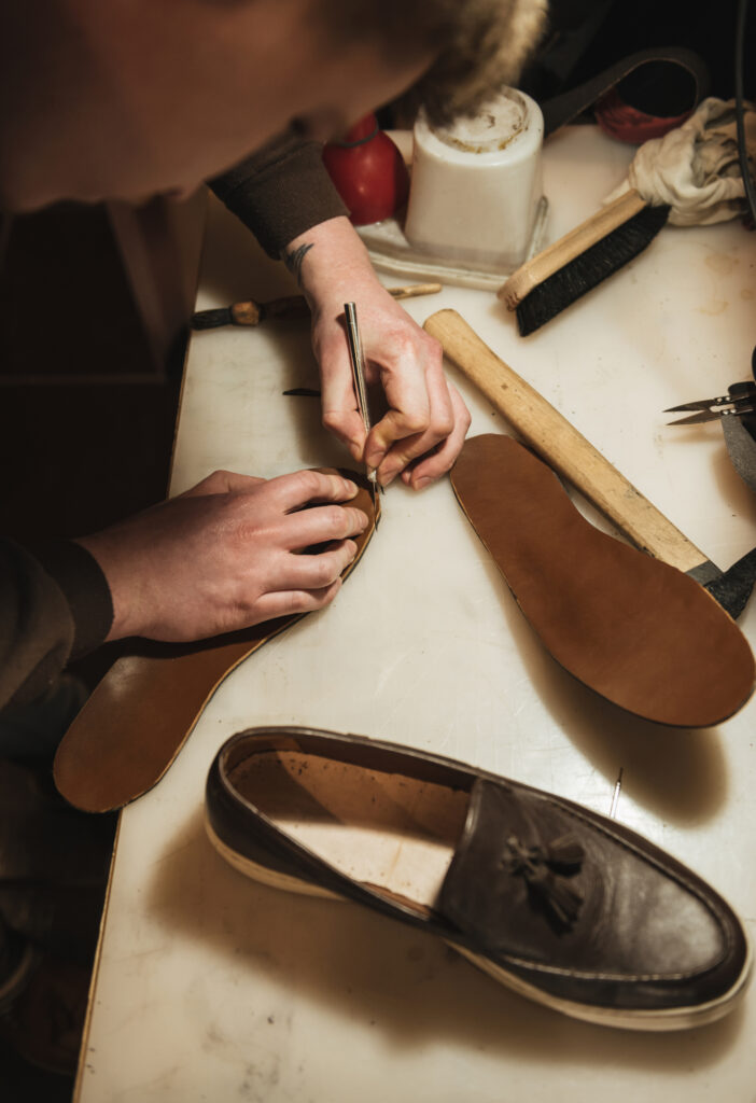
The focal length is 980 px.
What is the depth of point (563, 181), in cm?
71.8
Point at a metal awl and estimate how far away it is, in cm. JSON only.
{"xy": [360, 377], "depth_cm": 56.6}
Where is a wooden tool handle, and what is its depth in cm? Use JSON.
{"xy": [563, 445], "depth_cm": 58.7}
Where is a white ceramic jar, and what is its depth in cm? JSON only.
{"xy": [477, 185], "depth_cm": 62.1}
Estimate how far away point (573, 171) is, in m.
0.723
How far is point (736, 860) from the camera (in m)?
0.491
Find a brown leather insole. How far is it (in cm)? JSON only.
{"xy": [158, 702], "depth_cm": 53.3}
